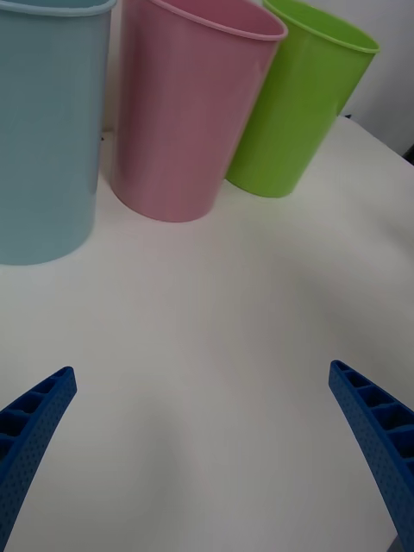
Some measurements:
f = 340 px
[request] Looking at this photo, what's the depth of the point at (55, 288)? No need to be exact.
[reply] 34 cm
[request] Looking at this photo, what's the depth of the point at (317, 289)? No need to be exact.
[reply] 43 cm
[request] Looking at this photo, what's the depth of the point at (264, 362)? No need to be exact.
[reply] 34 cm
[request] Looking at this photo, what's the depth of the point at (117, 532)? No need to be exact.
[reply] 22 cm
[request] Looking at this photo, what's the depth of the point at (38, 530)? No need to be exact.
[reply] 22 cm
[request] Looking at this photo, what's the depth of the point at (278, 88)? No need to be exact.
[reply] 42 cm
